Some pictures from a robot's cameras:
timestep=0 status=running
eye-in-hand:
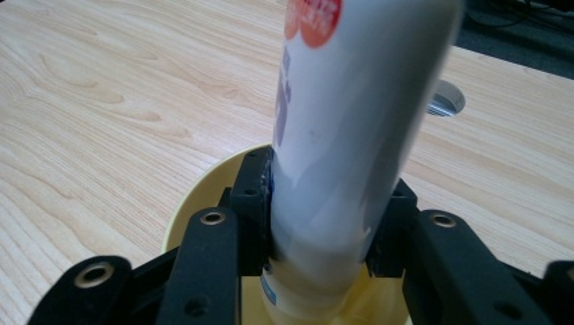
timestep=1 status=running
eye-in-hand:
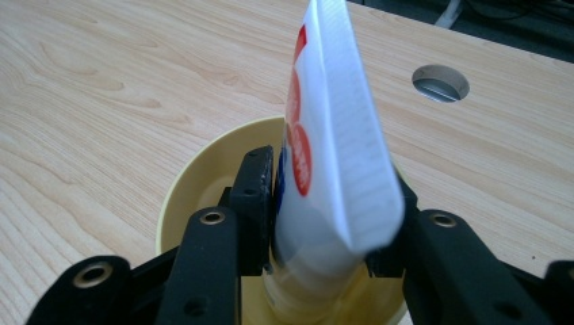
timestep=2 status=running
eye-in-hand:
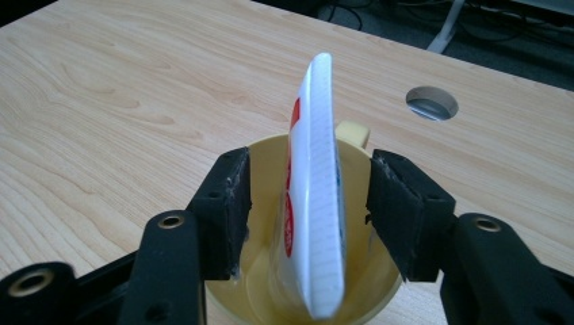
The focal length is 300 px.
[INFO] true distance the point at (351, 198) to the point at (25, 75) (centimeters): 40.9
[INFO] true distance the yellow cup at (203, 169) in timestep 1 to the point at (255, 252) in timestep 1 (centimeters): 4.9
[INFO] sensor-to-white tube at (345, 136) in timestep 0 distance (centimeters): 4.8
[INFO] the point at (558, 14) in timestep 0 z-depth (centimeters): 147.2
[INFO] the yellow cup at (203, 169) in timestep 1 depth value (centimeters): 11.6
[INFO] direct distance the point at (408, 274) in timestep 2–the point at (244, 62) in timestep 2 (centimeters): 31.1
